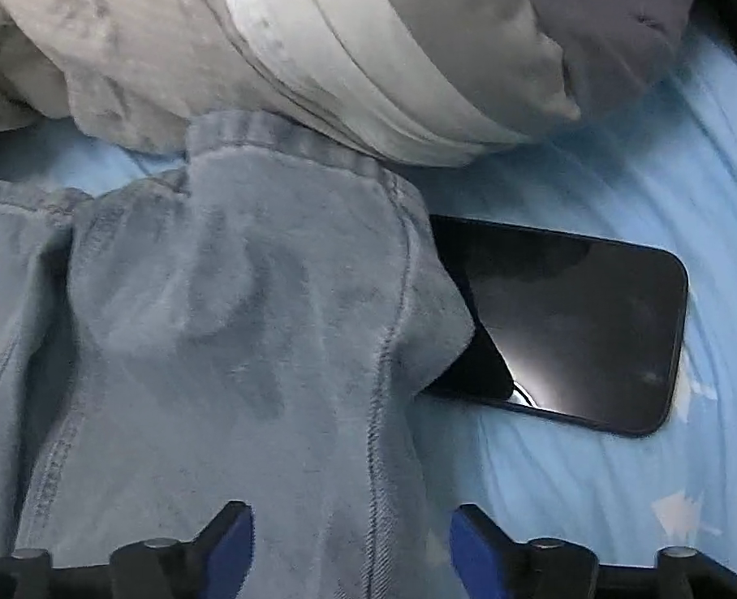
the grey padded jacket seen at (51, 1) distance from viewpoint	19.6 centimetres
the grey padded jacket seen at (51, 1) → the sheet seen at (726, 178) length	28.4 centimetres
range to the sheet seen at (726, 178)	22.0 centimetres
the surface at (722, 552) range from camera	18.4 centimetres
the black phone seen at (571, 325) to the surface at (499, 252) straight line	4.1 centimetres
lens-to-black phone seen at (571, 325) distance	22.1 centimetres
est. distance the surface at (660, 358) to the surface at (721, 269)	4.8 centimetres
